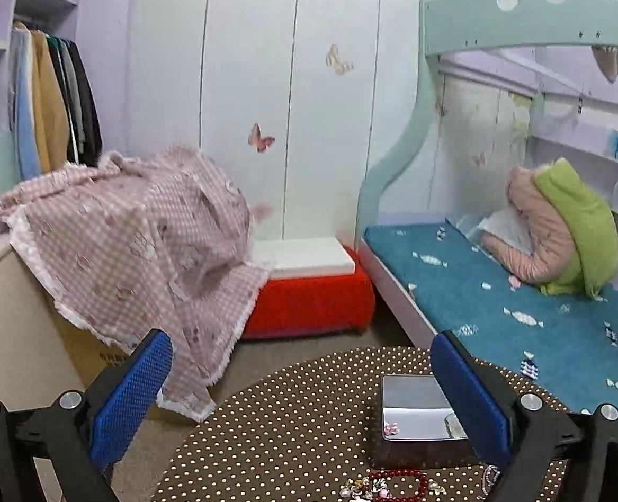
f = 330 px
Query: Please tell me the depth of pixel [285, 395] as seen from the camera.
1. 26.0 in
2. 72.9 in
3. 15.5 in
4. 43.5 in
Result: 3
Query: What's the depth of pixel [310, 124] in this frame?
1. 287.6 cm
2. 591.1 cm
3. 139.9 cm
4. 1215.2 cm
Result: 3
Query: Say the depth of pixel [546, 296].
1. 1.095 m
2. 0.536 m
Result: 1
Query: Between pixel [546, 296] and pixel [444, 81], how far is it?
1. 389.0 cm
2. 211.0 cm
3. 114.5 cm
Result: 3
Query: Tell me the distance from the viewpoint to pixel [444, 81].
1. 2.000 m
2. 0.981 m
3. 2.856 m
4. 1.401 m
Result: 4
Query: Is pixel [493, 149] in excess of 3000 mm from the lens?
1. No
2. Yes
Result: 1
